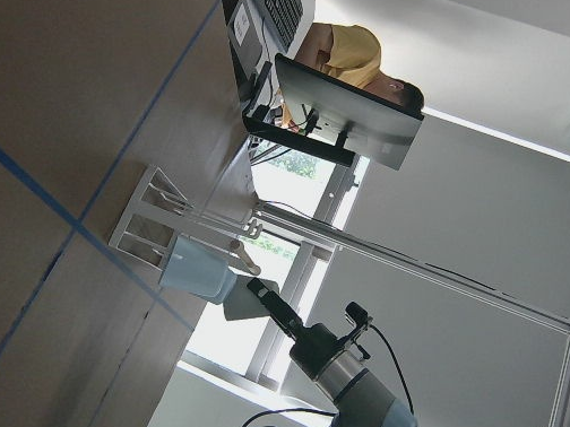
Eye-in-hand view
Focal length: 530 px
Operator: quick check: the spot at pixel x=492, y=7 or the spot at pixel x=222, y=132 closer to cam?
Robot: The spot at pixel x=222, y=132.
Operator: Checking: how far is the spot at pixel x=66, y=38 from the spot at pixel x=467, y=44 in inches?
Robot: It comes to 88.6 inches.
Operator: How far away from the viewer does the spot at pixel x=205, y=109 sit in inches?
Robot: It's about 34.9 inches away.
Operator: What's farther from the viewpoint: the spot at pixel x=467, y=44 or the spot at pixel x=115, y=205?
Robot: The spot at pixel x=467, y=44, I'd say.
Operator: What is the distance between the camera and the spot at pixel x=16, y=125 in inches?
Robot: 18.7 inches, roughly.
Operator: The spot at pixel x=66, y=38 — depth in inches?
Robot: Close to 19.4 inches.
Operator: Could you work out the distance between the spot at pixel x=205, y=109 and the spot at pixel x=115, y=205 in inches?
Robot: I'd say 10.1 inches.
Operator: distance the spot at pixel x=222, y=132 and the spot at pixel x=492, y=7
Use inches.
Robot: approx 65.9 inches
